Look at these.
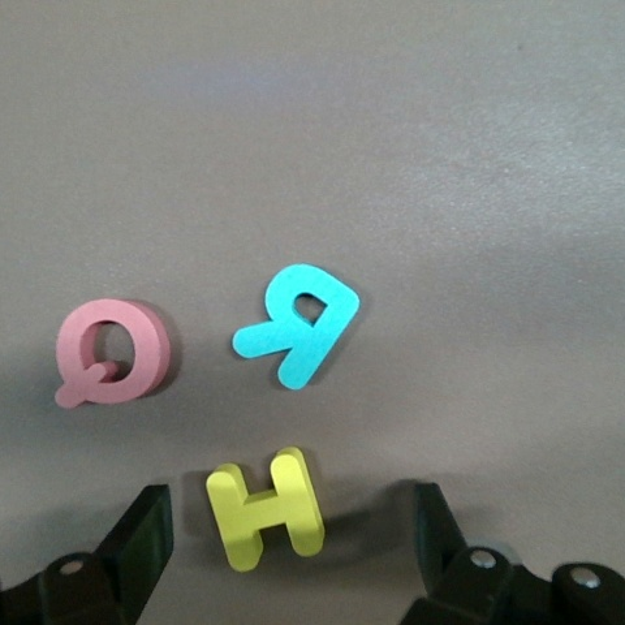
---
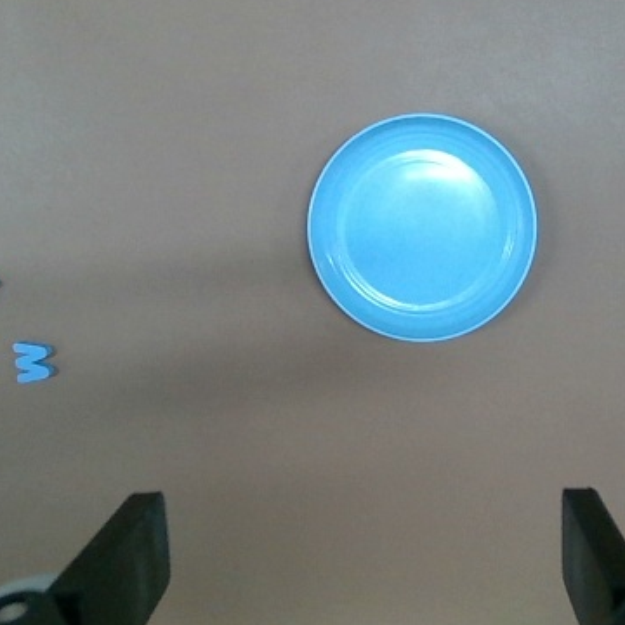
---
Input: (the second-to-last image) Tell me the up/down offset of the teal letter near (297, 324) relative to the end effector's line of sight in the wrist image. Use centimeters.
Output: Approximately 5.9 cm up.
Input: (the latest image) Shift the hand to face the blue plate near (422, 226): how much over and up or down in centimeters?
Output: Move 2.6 cm to the right and 3.4 cm up to align with the blue plate near (422, 226).
